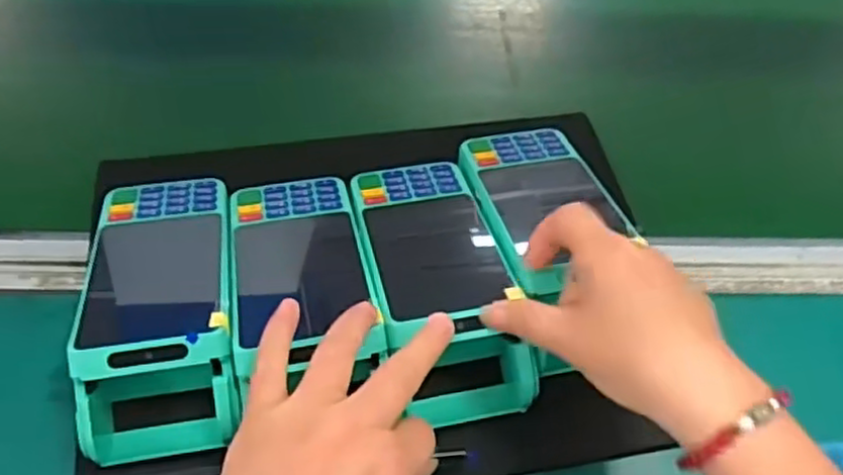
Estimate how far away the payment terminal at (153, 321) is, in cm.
41.0
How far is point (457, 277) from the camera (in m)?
0.398
